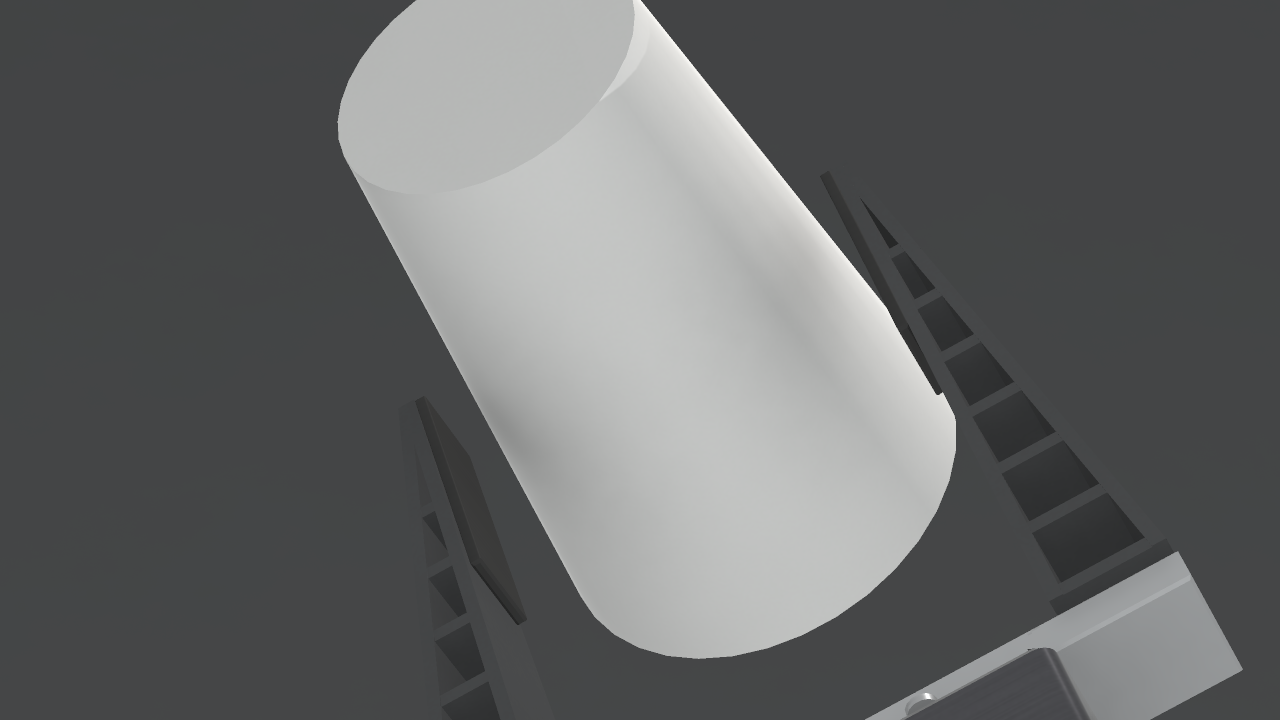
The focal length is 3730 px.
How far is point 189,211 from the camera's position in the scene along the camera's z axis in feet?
7.583

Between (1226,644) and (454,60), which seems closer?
(1226,644)

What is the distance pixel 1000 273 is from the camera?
7.413ft

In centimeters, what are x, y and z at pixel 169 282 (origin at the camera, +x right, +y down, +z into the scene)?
(-28.5, -4.7, 225.4)

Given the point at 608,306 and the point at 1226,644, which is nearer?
the point at 1226,644

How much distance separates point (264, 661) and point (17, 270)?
0.392 m

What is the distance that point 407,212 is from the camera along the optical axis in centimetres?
59.2

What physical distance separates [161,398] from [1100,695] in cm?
166.3

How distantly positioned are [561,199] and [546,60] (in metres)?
0.024

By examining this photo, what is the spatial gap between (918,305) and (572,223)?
5.6 centimetres

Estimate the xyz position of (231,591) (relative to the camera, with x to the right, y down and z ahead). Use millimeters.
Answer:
(-223, 126, 2032)

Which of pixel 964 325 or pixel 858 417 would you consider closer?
pixel 964 325

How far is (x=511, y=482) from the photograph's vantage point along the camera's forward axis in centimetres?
210.5

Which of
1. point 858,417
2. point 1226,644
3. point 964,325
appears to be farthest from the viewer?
point 858,417

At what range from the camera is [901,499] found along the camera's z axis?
2.111ft

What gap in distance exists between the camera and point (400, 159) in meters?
0.594

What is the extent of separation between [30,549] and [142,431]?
0.115 metres

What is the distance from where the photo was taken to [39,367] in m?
2.188

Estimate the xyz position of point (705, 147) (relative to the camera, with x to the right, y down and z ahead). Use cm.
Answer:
(1.1, -3.4, 60.2)

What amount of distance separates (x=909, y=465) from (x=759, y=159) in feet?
0.205

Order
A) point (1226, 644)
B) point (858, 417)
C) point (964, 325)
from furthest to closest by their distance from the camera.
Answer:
point (858, 417) → point (964, 325) → point (1226, 644)

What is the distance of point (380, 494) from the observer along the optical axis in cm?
209.7

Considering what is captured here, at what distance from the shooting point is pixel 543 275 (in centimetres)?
59.3
